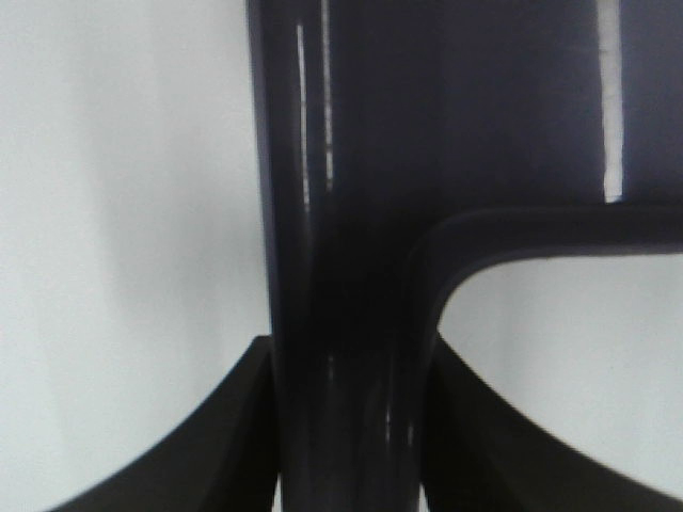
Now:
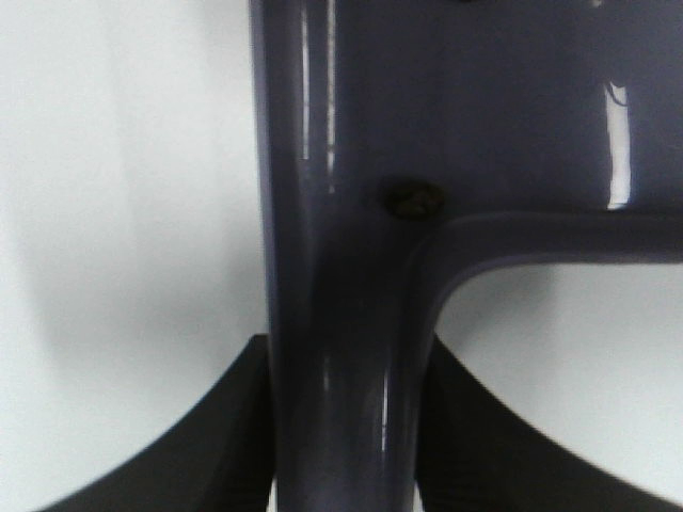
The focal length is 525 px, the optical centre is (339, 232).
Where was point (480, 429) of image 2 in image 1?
on the gripper
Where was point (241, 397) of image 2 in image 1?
on the gripper
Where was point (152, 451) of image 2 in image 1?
on the gripper
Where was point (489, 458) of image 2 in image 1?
on the gripper
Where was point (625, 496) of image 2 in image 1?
on the gripper
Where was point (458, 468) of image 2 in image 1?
on the gripper
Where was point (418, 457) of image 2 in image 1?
on the gripper
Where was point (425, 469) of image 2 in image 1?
on the gripper
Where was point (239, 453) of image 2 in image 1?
on the gripper
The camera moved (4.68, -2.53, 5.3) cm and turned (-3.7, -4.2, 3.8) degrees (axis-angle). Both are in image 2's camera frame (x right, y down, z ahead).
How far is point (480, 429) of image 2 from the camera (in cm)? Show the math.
Same point in image 1: it moves with the camera, so can't triangulate
Depth by eye ≈ 7.9 cm
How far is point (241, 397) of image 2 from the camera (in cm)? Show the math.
Same point in image 1: it moves with the camera, so can't triangulate
Depth by eye ≈ 9.0 cm
